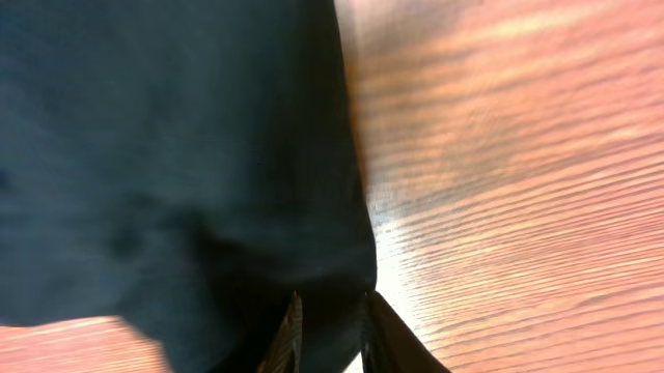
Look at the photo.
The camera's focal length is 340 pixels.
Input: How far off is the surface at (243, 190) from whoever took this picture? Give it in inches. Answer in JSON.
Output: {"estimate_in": 6.7}
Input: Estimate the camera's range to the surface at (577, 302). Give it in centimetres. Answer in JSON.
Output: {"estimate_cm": 19.2}
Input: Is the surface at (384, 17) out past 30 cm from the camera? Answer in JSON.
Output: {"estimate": false}
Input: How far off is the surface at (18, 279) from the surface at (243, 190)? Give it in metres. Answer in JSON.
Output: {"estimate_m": 0.157}
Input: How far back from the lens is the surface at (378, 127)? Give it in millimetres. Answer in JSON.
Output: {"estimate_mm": 156}
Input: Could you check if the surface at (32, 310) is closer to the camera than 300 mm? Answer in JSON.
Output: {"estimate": true}
